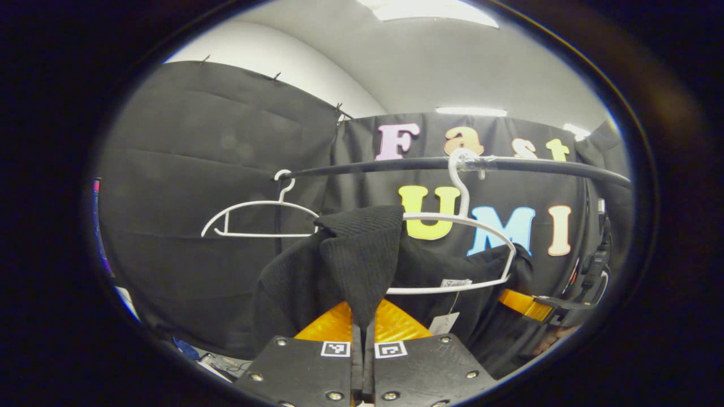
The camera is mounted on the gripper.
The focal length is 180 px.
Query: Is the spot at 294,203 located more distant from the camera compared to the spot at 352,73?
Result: no
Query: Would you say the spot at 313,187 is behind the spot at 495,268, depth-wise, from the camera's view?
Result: yes
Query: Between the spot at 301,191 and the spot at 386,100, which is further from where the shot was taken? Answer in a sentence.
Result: The spot at 386,100 lies farther out.
